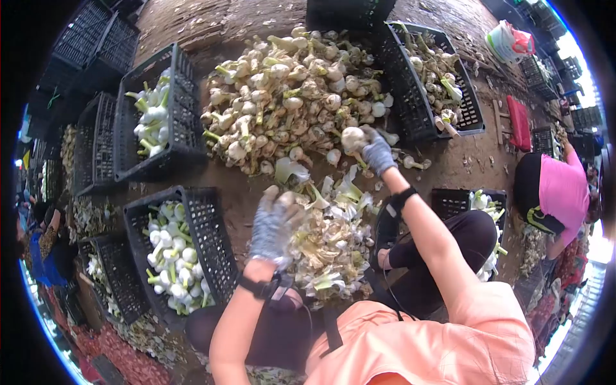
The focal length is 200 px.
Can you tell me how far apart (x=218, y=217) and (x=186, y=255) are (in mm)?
190

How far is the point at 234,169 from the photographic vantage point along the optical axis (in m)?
0.70

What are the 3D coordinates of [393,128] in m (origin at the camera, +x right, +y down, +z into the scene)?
(0.306, -0.263, 0.694)

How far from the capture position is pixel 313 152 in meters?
0.66

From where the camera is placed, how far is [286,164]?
0.61 meters

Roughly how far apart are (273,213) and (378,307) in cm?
33.7

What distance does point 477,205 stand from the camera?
54.9 cm

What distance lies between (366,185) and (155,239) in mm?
769

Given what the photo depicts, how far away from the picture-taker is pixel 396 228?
67.5 cm

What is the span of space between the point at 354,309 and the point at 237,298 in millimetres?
277

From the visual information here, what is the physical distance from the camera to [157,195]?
1.467 ft

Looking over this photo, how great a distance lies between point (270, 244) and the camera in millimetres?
310

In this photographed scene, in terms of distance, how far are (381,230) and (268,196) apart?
444mm

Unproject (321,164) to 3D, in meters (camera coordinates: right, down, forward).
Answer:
(0.023, -0.108, 0.675)

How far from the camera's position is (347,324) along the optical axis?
1.237ft

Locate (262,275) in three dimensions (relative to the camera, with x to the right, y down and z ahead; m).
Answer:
(-0.086, 0.131, 0.298)

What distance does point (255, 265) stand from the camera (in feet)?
0.98
